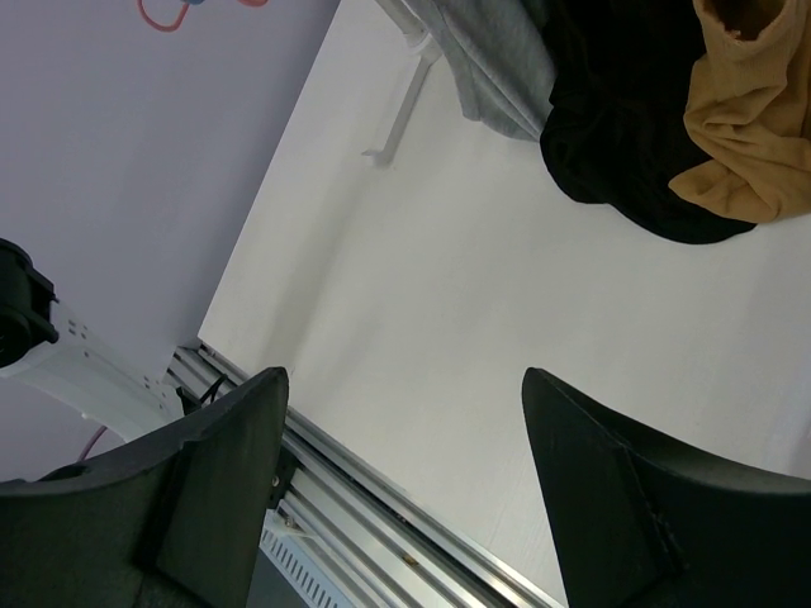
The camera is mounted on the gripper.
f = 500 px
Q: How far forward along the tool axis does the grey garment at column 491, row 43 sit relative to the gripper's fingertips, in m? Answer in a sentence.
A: Measured along the approach axis, the fingertips are short of the grey garment at column 491, row 43 by 0.324 meters.
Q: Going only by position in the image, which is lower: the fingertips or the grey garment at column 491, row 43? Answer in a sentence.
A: The fingertips are lower in the image.
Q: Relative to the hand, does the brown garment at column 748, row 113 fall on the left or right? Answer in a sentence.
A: The lateral correction needed for the brown garment at column 748, row 113 is to the right.
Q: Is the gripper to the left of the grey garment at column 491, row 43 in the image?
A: Yes
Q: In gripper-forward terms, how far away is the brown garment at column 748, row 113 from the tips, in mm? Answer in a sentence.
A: For the fingertips to be even with the brown garment at column 748, row 113, the arm must advance 230 millimeters.
